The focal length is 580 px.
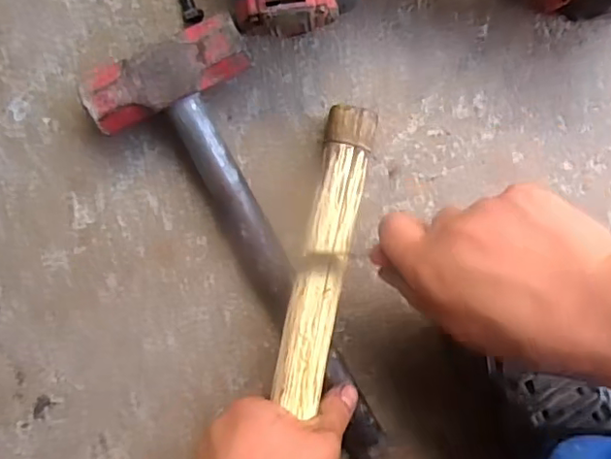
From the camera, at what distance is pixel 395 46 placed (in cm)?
39.2

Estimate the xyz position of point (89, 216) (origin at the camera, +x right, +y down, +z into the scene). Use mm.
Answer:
(-152, -9, 416)

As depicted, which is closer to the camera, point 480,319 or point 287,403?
point 480,319

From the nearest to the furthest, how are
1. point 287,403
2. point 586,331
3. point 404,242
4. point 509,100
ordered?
point 586,331
point 404,242
point 287,403
point 509,100

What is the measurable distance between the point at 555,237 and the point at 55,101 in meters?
0.33

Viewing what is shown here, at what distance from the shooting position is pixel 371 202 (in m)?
0.41

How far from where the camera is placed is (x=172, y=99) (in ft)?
1.19

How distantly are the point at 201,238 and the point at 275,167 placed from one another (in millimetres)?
73

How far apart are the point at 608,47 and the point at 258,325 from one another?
1.045ft

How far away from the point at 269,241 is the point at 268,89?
4.11 inches

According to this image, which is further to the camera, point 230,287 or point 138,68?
point 230,287

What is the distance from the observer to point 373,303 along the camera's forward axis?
1.413 feet

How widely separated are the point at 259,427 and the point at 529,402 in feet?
0.59

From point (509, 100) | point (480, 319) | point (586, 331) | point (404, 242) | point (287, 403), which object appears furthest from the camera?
point (509, 100)

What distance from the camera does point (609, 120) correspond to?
40.2cm

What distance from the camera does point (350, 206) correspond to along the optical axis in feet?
1.22

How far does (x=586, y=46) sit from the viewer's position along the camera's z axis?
0.39m

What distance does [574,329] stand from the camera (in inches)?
10.11

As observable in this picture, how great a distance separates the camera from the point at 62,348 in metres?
0.43

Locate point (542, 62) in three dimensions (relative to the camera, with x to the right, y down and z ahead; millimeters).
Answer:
(166, -117, 393)

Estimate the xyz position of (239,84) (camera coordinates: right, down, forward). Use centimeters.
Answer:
(-4.6, -10.0, 39.6)

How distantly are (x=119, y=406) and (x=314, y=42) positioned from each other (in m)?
0.30

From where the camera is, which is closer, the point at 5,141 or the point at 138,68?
the point at 138,68
